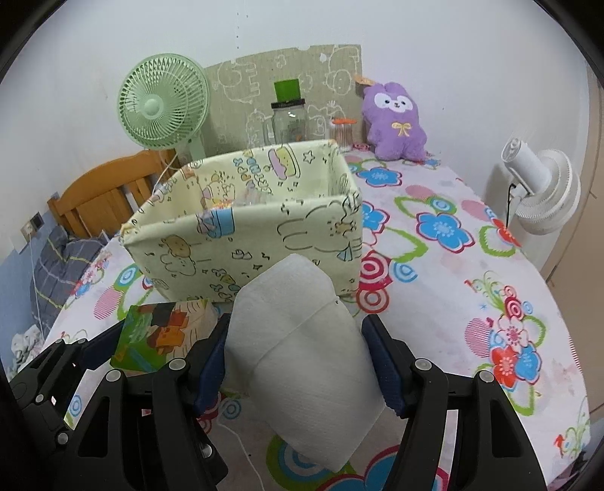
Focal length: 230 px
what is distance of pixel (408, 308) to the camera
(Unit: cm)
around 18.2 centimeters
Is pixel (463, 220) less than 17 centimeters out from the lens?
no
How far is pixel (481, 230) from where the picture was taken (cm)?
around 24.1 centimeters
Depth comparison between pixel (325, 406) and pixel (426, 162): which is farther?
pixel (426, 162)
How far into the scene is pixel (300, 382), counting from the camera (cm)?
around 8.1 centimeters
